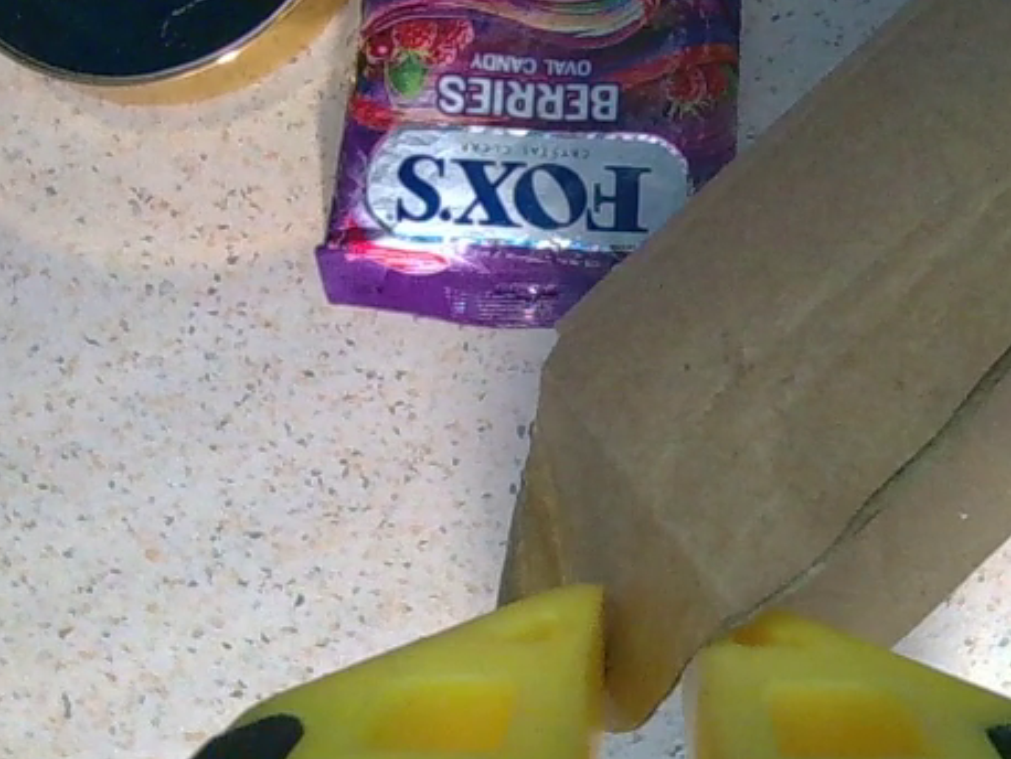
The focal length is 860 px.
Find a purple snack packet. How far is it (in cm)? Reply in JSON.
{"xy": [539, 109], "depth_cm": 25.3}
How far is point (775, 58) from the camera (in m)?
0.279
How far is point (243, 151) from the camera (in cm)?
28.8
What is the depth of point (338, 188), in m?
0.262
